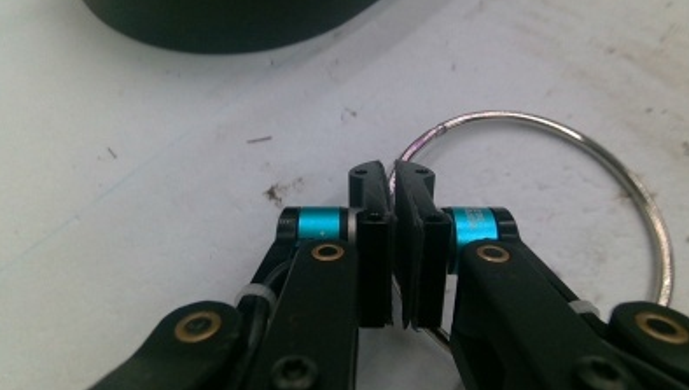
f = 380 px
Q1. Which one is closer up, pixel 217,49 or pixel 261,252?
A1. Of pixel 217,49 and pixel 261,252, the shallower in depth is pixel 261,252.

Q2. Say the depth of pixel 51,116.
A2. Looking through the camera, pixel 51,116 is about 13.5 cm away.

Q3. How far is pixel 104,91 beyond pixel 432,317 as seen from the camera?
A3. The offset in depth of pixel 104,91 relative to pixel 432,317 is 6.0 cm.

